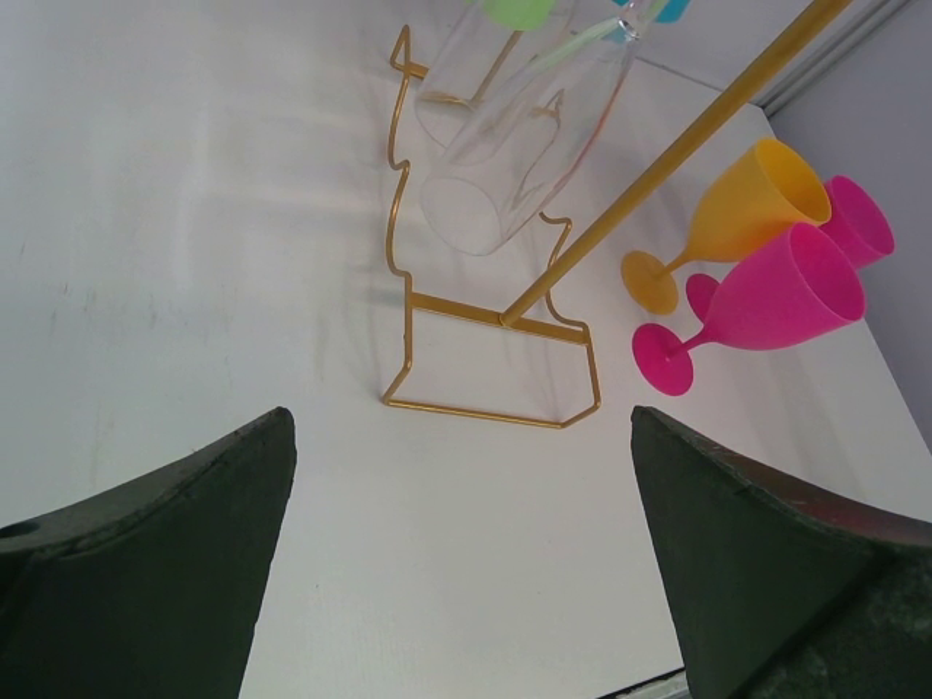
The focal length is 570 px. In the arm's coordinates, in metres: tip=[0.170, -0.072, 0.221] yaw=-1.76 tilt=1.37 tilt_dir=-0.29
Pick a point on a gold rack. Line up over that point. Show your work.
Gold rack: at (677, 156)
Where the gripper would land: (295, 539)
Offset right in the image ~ 0.114 m
Offset up in the image ~ 0.149 m
Image right, in the arm's axes = (cos(yaw), sin(yaw)) = (cos(-1.76), sin(-1.76)) = (-0.188, -0.982)
Image up, in the arm's axes = (-sin(yaw), cos(yaw)) = (0.982, -0.188)
Move = offset right * image right + offset up * image up = 0.114 * (-0.188, -0.982) + 0.149 * (0.982, -0.188) = (0.125, -0.140) m
Goal = tip + move = (0.170, -0.072) + (0.125, -0.140) = (0.295, -0.212) m
Length of the move = sqrt(0.125**2 + (-0.140)**2) = 0.188 m
Lined up before moving (within 0.02 m)? 0.188 >= 0.02, so no
